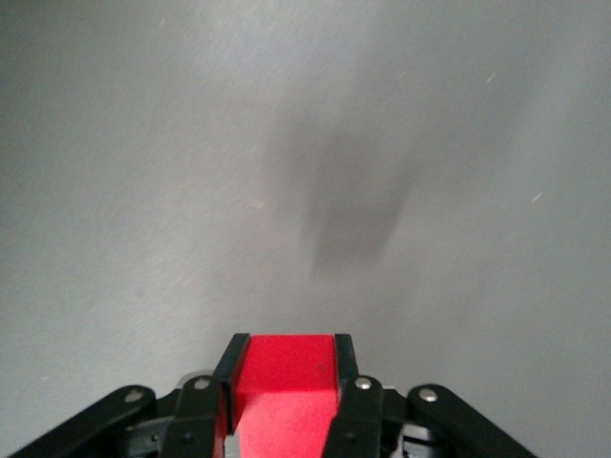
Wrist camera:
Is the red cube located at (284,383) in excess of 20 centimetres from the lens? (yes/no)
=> No.
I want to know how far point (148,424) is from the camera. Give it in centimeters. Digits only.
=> 10.6
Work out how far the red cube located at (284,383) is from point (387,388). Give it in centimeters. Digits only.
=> 3.4
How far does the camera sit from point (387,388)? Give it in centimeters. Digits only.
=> 12.3
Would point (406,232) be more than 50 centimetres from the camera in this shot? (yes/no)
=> No.
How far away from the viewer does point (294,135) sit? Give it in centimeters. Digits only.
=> 21.4
